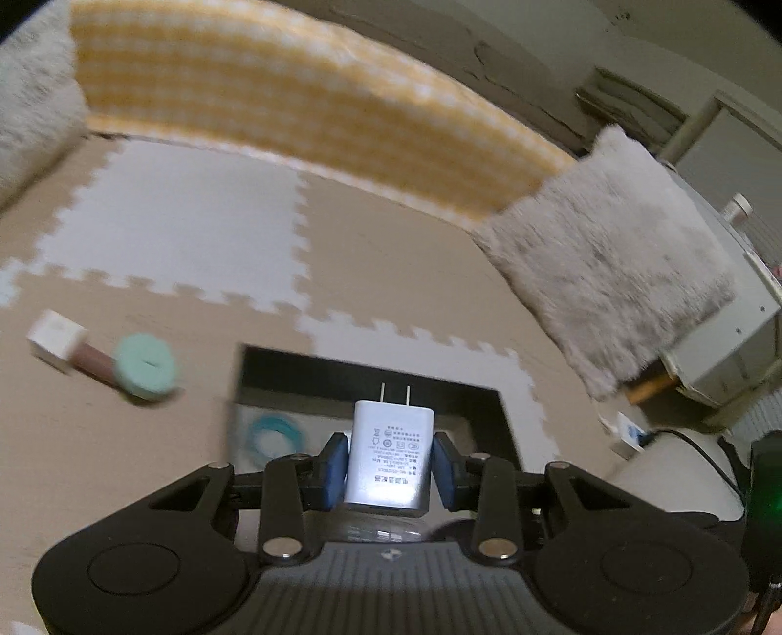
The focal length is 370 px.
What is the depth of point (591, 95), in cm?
146.1
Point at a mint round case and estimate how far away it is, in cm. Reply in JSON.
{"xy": [145, 367], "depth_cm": 20.3}
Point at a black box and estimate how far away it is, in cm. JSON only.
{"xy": [469, 391], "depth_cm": 27.9}
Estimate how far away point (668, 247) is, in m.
0.41
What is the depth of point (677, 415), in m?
0.70
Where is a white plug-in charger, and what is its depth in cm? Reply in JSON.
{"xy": [391, 452], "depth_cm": 14.0}
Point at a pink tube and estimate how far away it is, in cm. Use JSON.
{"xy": [96, 364], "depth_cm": 19.0}
